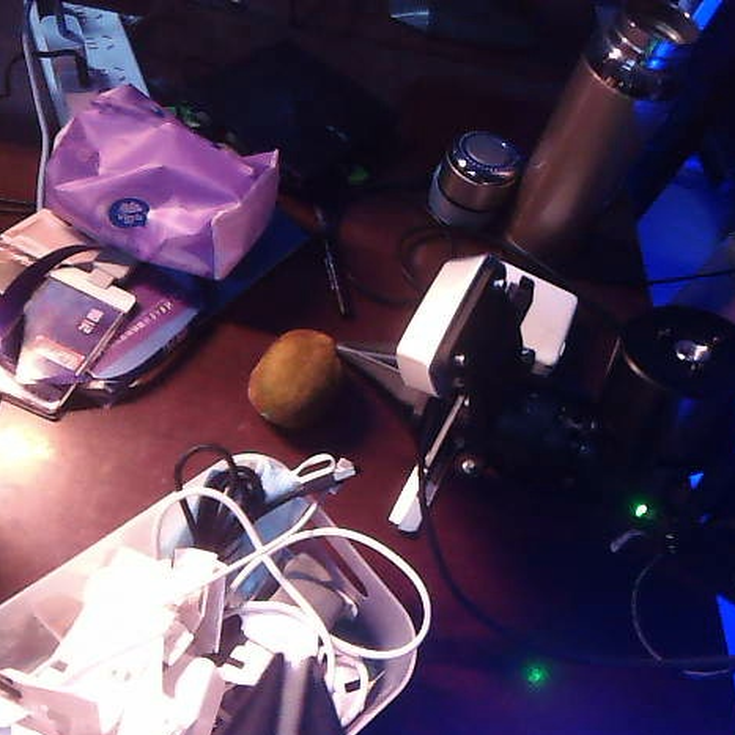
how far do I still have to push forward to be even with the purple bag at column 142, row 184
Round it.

17 inches more.

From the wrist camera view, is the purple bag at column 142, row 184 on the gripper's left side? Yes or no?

Yes.

